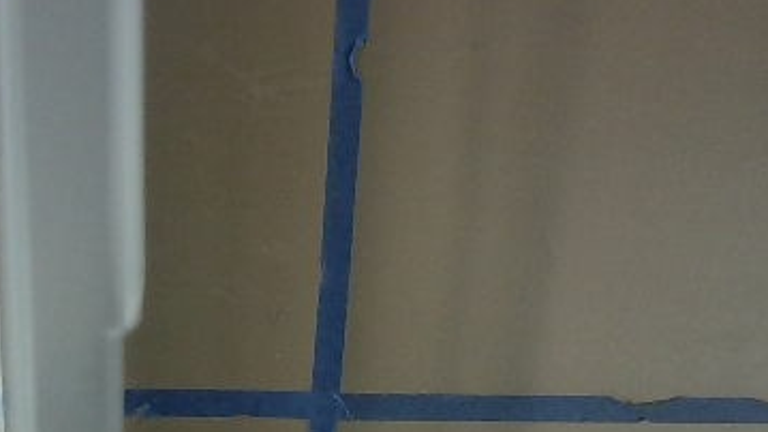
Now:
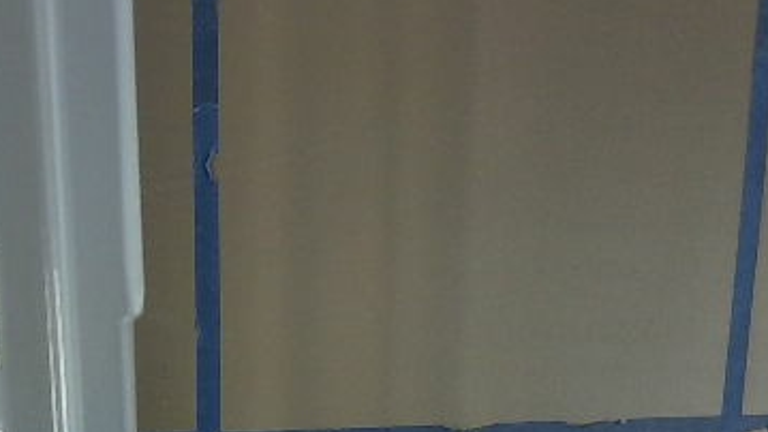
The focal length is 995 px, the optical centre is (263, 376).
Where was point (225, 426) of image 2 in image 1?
[346, 386]
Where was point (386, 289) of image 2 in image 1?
[560, 228]
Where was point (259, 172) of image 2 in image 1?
[417, 70]
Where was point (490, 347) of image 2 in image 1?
[681, 305]
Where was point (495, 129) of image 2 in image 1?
[723, 26]
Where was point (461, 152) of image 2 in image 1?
[676, 56]
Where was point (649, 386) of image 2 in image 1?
out of view
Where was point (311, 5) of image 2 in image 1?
out of view
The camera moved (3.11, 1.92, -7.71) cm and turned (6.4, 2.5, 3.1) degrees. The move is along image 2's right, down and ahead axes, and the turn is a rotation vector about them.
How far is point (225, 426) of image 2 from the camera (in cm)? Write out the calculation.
In image 1: (346, 386)
Lens distortion: small
Corrected for the turn = (346, 386) rotated by (-6.4, -2.5, -3.1) degrees = (306, 494)
Shift in x = 306 - 225 = 81 px
Pixels from centre = 306 - 263 = 43 px
Depth = (focal length * move right - pixels from centre * move ahead) / shift = (995 * 3.11 - 43 * (-7.71)) / 81 = (3094.45 - (-331.53)) / 81 = 3425.98 / 81 = 42.3 cm
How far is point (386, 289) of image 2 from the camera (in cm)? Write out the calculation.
In image 1: (560, 228)
Lens distortion: small
Corrected for the turn = (560, 228) rotated by (-6.4, -2.5, -3.1) degrees = (505, 327)
Shift in x = 505 - 386 = 119 px
Pixels from centre = 505 - 263 = 242 px
Depth = (focal length * move right - pixels from centre * move ahead) / shift = (995 * 3.11 - 242 * (-7.71)) / 119 = (3094.45 - (-1865.82)) / 119 = 4960.27 / 119 = 41.7 cm
